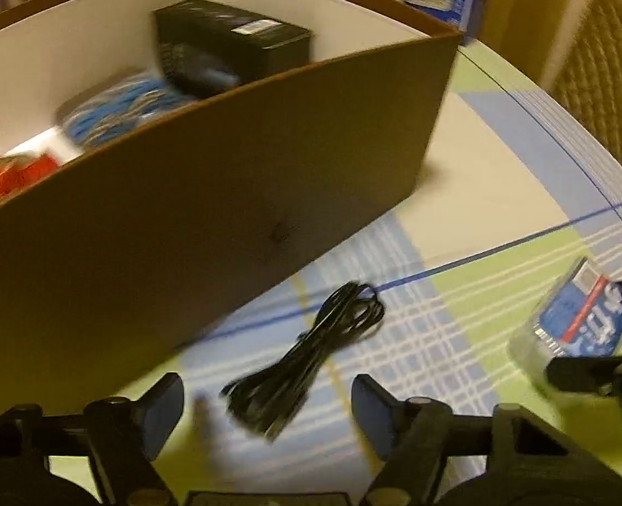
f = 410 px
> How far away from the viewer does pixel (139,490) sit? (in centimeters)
5.7 centimeters
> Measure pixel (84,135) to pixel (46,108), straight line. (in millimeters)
57 millimeters
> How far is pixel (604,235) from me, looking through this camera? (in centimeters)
27.0 centimeters
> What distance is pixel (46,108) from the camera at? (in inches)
10.3 inches
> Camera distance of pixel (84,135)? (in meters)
0.252 meters
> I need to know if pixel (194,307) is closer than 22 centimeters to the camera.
Yes
